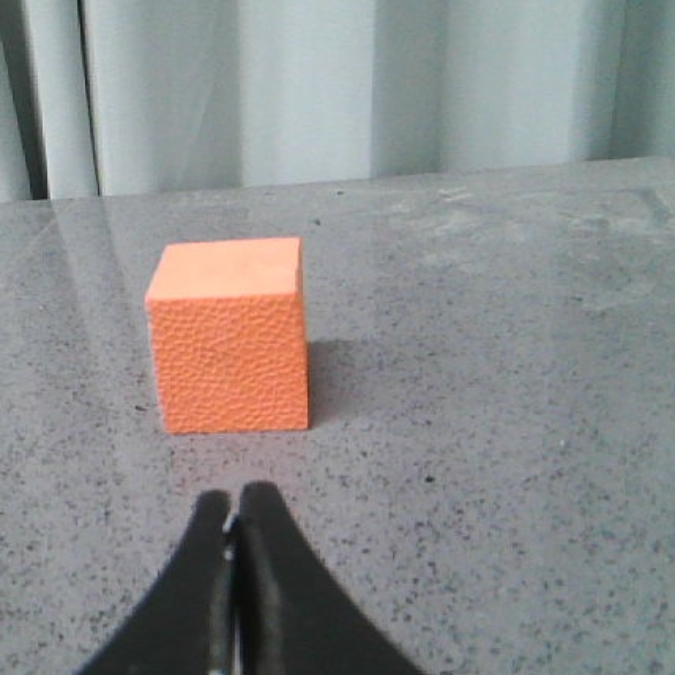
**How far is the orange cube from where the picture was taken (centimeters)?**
28.5 cm

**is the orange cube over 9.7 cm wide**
no

